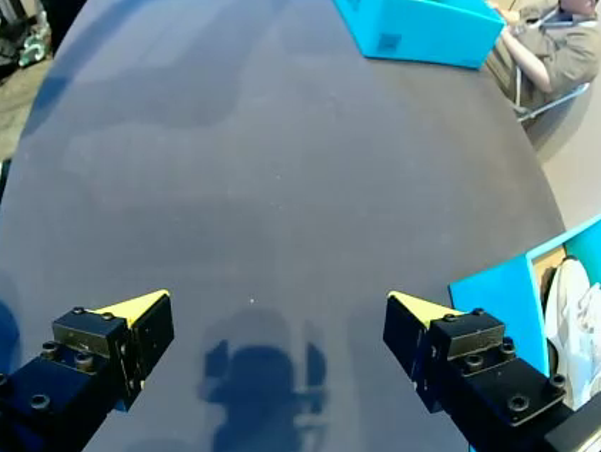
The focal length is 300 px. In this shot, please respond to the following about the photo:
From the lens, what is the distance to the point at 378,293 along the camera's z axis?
1.116ft

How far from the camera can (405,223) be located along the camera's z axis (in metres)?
0.374

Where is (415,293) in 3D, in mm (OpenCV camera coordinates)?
(141, 85, 346)

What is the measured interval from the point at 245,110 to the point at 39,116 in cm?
38.8

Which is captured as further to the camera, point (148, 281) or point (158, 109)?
point (158, 109)

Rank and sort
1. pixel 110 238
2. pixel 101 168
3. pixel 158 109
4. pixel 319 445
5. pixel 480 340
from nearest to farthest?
pixel 480 340
pixel 319 445
pixel 110 238
pixel 101 168
pixel 158 109

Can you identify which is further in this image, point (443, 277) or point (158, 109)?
point (158, 109)

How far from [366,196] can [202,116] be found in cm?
25.3

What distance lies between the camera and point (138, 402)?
0.261m

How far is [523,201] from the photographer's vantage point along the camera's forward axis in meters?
0.419

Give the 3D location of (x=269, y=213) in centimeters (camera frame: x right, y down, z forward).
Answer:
(-3.6, -1.5, 35.6)

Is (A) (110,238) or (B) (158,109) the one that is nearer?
(A) (110,238)

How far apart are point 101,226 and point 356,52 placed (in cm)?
50.8

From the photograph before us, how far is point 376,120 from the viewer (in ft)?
1.396

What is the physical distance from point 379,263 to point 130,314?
306 mm

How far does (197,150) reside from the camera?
1.219ft

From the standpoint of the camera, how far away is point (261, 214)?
354 millimetres

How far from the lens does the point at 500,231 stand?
1.286 feet

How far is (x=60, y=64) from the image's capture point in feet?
1.302

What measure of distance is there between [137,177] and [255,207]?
16.4 centimetres

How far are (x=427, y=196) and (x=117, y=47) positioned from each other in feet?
2.005

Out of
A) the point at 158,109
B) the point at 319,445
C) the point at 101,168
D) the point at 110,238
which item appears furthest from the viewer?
the point at 158,109

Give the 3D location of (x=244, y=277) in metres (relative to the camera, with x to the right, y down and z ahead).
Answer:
(-0.062, 0.058, 0.327)
